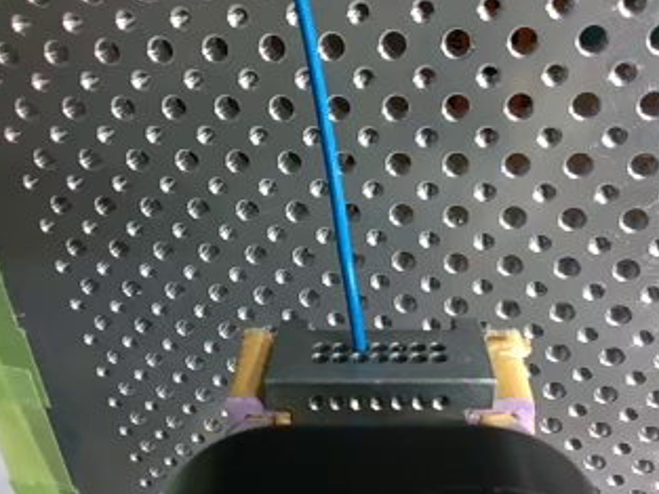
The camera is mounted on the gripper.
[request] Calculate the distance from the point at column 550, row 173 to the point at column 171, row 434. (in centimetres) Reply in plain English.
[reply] Approximately 22.9 centimetres.
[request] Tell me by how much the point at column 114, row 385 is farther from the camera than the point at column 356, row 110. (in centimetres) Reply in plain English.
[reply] I'd say 10.3 centimetres.
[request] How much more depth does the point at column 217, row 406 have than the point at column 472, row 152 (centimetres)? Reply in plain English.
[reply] The point at column 217, row 406 is farther by 9.5 centimetres.
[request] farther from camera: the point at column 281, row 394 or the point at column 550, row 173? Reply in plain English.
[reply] It would be the point at column 550, row 173.
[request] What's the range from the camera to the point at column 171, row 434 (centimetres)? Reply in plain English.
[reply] It's roughly 32.8 centimetres from the lens.
